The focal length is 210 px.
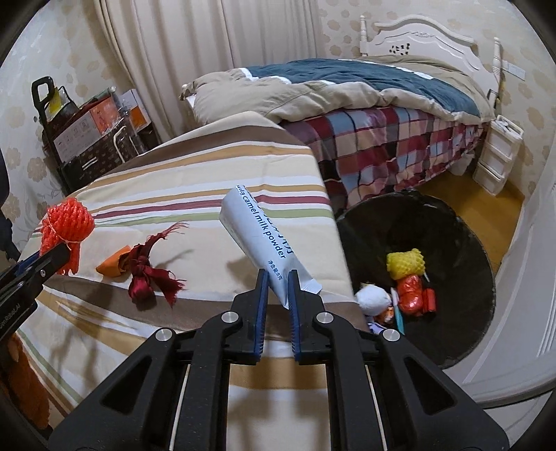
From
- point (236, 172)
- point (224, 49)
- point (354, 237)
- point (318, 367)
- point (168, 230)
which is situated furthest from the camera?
point (224, 49)

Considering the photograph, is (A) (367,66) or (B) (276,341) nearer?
(B) (276,341)

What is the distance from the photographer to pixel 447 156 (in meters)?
0.795

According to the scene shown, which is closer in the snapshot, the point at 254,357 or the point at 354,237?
the point at 254,357

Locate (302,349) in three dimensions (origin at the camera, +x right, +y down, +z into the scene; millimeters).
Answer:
(8, 41, 62)

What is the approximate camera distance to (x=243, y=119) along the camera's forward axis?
321 millimetres

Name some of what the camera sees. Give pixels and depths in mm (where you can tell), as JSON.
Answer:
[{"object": "knotted dark red ribbon", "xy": [148, 269], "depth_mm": 162}, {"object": "white milk powder sachet", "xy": [259, 236], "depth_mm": 132}, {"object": "white ball", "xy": [374, 300], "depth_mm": 270}, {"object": "black-lined bin", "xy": [452, 222], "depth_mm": 267}, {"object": "orange wrapper", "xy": [116, 263], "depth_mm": 170}, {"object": "yellow foam net", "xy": [405, 264]}]

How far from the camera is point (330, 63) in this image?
1201 mm

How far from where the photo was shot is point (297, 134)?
1.409 ft

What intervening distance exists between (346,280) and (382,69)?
1.468 metres

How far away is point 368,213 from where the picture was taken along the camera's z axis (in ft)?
1.059

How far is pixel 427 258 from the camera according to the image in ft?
1.047

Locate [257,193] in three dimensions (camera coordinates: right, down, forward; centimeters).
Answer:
(-2.4, -3.5, 24.1)

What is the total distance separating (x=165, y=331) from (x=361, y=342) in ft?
0.229

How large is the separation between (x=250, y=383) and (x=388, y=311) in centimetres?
26.1

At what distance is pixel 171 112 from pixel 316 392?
207.1cm

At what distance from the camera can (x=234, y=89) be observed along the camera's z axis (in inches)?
19.76

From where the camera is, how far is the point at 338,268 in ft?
0.536
